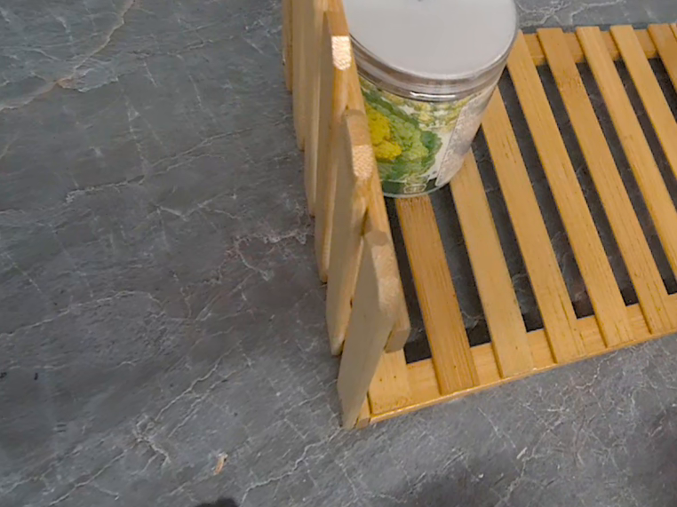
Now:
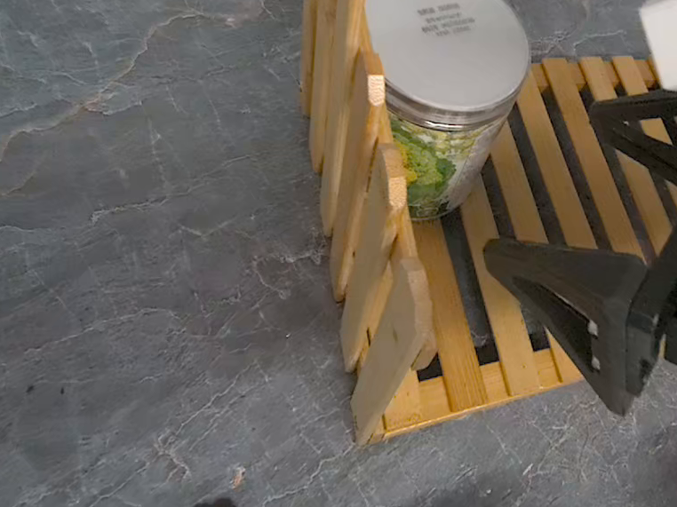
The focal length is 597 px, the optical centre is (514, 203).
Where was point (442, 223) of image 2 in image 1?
[432, 200]
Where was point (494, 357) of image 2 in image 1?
[485, 338]
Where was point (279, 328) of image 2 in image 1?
[262, 310]
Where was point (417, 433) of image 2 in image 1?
[405, 417]
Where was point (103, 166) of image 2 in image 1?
[78, 145]
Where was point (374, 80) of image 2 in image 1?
[338, 41]
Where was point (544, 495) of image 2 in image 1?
[538, 479]
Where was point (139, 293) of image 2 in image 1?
[116, 275]
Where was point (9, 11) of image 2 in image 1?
out of view
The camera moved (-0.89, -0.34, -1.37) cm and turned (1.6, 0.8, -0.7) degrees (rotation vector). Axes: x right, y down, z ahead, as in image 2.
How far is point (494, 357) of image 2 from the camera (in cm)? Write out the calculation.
In image 1: (485, 338)
Lens distortion: small, but non-square pixels can throw off triangulation
Estimated depth ≈ 33.2 cm
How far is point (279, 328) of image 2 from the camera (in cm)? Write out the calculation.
In image 1: (262, 310)
Lens distortion: small, but non-square pixels can throw off triangulation
Estimated depth ≈ 30.8 cm
